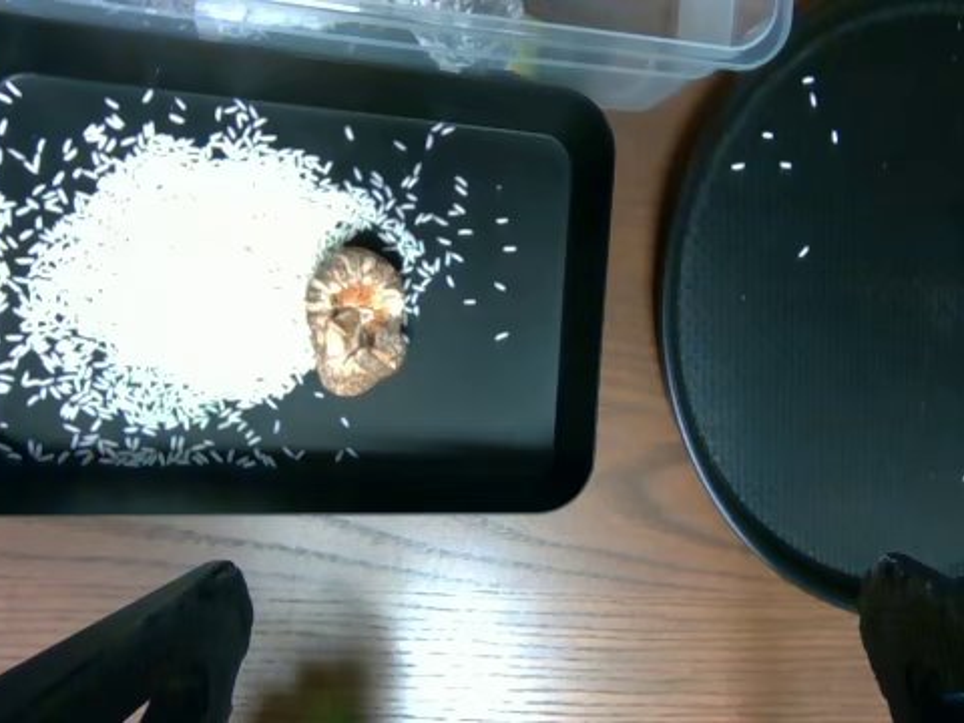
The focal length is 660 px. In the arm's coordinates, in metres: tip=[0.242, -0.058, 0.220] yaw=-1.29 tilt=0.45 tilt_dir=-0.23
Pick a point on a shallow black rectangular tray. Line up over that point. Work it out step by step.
Shallow black rectangular tray: pixel (474, 430)
Going straight down, the gripper lands at: (447, 398)
Gap right in the image ≈ 0.013 m
Gap up in the image ≈ -0.016 m
Image right, in the arm's axes = (cos(yaw), sin(yaw)) = (cos(-1.29), sin(-1.29)) = (0.277, -0.961)
Image up, in the arm's axes = (-sin(yaw), cos(yaw)) = (0.961, 0.277)
Move = gap right × image right + gap up × image up = 0.013 × (0.277, -0.961) + (-0.016) × (0.961, 0.277) = (-0.012, -0.017) m
Goal = tip + move = (0.242, -0.058) + (-0.012, -0.017) = (0.230, -0.075) m
Distance to move = √((-0.012)² + (-0.017)²) = 0.021 m
Lined up to begin with (within 0.02 m)? 0.021 ≥ 0.02, so no
